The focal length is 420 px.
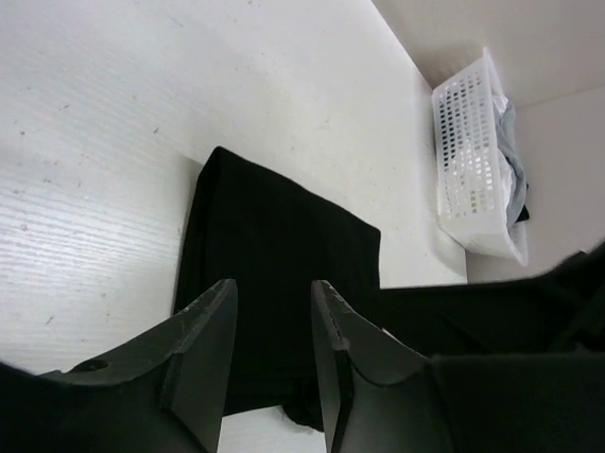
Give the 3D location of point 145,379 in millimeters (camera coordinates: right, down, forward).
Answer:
(-24, 23, 61)

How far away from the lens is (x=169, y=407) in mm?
71

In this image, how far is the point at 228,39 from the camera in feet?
1.082

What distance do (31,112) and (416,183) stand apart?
545 mm

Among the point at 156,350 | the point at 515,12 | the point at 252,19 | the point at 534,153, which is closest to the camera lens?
the point at 156,350

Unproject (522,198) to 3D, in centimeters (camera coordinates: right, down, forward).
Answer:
(43.0, -5.3, 82.5)

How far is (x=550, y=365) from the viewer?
0.033 m

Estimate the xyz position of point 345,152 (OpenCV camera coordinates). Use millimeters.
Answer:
(47, -82, 466)

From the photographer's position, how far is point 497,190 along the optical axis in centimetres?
66.6

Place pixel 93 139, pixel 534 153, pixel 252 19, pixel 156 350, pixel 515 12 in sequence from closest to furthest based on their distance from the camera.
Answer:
1. pixel 156 350
2. pixel 93 139
3. pixel 252 19
4. pixel 515 12
5. pixel 534 153

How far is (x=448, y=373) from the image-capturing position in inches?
1.40

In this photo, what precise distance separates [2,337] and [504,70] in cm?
87.4

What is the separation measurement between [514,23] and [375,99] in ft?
1.043

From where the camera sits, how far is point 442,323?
0.647ft

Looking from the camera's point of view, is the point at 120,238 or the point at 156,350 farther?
the point at 120,238

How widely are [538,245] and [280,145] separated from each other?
0.659m

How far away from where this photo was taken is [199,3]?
0.308m

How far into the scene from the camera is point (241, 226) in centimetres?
30.0

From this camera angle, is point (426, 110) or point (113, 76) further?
point (426, 110)

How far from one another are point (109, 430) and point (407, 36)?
2.578 feet

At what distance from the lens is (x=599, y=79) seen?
2.636 ft

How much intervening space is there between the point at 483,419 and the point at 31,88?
0.240m

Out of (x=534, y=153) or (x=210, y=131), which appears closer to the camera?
(x=210, y=131)
